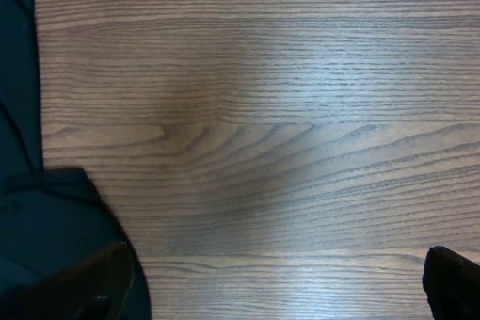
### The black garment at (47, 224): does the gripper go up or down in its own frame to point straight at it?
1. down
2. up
1.

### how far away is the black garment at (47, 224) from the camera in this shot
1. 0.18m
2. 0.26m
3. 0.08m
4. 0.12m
2.

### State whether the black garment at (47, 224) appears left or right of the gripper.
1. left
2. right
1.

